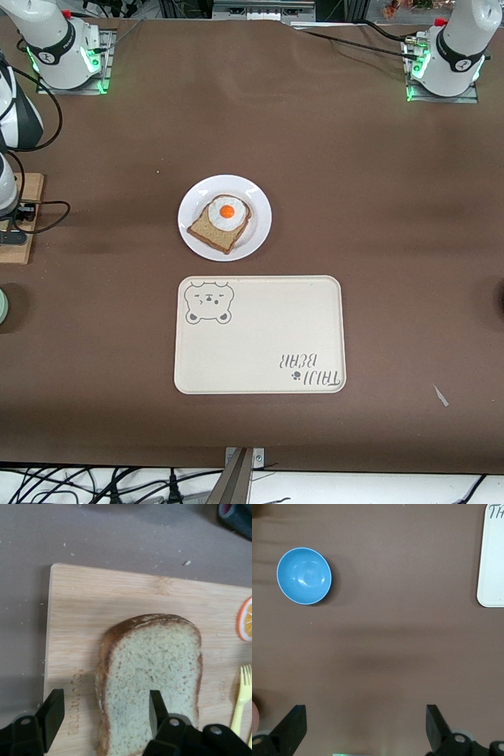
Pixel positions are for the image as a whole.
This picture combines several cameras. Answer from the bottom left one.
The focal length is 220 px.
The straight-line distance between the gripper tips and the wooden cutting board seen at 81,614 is 0.07 meters.
